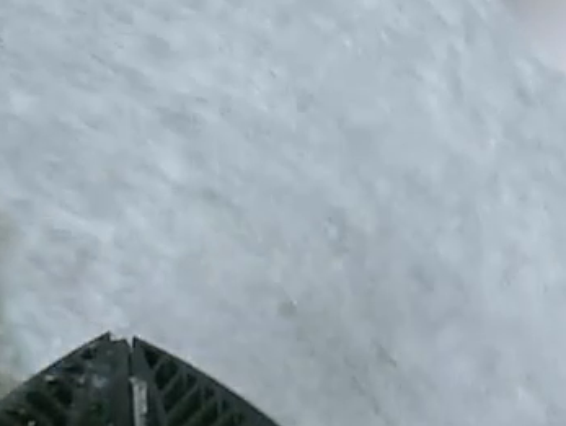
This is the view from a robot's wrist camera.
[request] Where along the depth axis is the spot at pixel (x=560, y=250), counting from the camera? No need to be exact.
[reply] ~36 centimeters
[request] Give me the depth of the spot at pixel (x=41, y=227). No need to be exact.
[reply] ~24 centimeters
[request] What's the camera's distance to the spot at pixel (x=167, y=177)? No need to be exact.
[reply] ~27 centimeters
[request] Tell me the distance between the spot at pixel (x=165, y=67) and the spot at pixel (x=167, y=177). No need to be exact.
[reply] ~4 centimeters
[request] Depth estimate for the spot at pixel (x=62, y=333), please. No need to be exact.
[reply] ~24 centimeters
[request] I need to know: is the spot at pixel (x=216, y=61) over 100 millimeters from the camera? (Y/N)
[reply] Y
